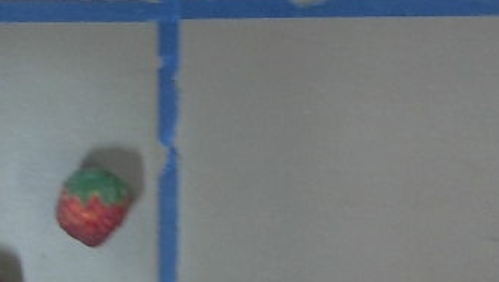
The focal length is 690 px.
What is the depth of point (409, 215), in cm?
31.7
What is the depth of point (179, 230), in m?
0.323
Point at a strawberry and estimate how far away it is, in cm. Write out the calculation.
Location: (95, 199)
Opposite edges: (66, 232), (116, 176)
Size in pixels = √((116 - 66)² + (232 - 176)²) = 75 px
True size ≈ 3.2 cm
Depth = focal length · true size / size in pixels = 690 · 3.2 / 75 = 29.4 cm
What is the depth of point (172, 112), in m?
0.314
